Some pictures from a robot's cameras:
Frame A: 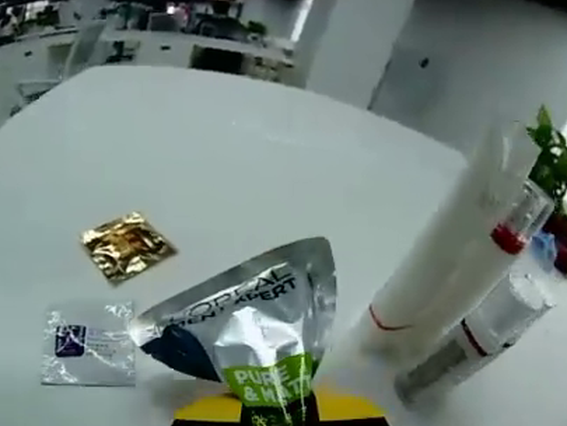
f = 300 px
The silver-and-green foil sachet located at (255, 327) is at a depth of 103 mm.
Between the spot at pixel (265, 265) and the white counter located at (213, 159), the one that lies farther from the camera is the white counter located at (213, 159).
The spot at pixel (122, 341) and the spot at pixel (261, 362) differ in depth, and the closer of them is the spot at pixel (261, 362).
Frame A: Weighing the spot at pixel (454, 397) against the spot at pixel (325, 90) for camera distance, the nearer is the spot at pixel (454, 397).
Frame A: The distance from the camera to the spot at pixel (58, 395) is 109 mm.
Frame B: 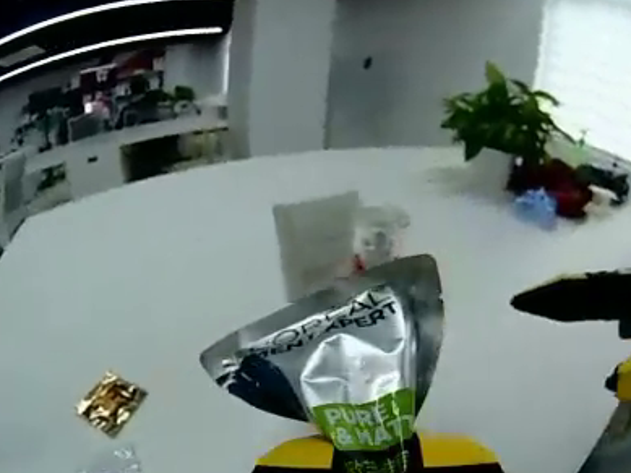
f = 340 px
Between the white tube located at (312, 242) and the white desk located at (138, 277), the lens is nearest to the white tube.
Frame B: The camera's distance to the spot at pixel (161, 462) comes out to 218 mm.
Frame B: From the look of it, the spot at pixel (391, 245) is 243 mm from the camera.
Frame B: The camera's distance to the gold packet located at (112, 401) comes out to 272 mm.
